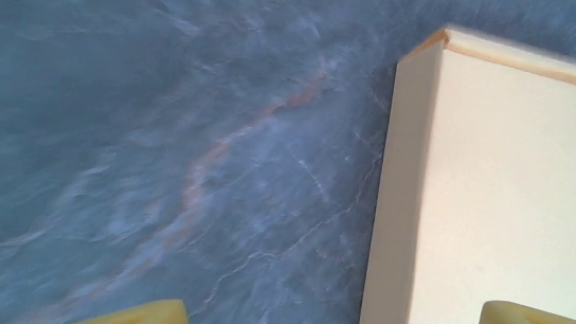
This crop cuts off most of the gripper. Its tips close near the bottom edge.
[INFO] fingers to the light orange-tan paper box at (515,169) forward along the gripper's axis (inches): 3.0
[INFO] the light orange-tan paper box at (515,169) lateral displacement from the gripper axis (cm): 7.1 to the right
